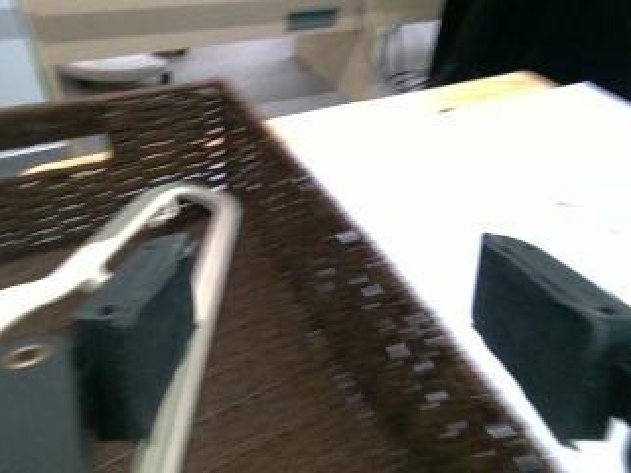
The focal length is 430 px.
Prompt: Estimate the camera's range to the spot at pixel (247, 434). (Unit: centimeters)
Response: 24.3 cm.

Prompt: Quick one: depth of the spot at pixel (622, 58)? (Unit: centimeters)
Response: 103.9 cm.

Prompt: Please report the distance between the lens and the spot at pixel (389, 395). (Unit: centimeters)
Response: 22.4 cm.

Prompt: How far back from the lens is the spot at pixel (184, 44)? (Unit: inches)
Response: 53.4 in.

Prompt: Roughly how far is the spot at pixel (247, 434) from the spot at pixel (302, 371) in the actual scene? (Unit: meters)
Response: 0.052 m.

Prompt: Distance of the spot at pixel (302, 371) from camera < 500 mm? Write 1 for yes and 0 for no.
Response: 1

